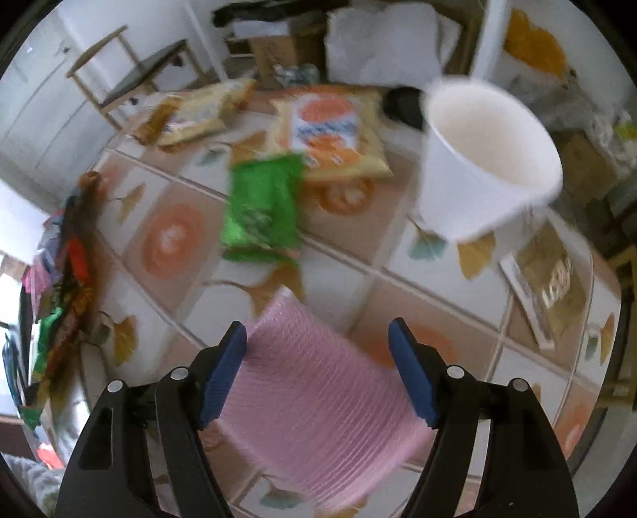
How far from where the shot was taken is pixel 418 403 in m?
0.072

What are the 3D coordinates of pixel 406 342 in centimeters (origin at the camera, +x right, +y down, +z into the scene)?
(3.8, 3.3, 9.3)

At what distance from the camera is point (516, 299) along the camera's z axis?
128 mm

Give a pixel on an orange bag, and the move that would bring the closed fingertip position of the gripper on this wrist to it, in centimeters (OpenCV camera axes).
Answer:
(331, 132), offset (1.1, -13.3, 3.5)

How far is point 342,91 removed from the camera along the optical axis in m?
0.175

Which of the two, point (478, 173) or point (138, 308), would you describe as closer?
point (478, 173)

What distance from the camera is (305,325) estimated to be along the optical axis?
0.453 ft

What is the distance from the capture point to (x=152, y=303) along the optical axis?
161mm

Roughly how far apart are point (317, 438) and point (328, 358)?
0.155 ft

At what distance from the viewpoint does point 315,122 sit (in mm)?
169

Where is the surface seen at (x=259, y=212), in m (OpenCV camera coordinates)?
(-0.034, -0.031, 0.146)

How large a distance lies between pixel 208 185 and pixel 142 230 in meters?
0.079

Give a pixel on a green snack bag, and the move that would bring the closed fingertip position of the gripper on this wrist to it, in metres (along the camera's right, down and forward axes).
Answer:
[263, 207], offset (-0.033, -0.070, 0.017)

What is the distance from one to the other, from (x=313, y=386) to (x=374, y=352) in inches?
1.60

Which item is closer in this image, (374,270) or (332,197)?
(374,270)

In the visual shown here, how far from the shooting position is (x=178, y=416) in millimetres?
51

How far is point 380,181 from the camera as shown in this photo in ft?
0.557

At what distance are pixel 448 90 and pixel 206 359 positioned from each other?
163 millimetres

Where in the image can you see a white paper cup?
[490,159]
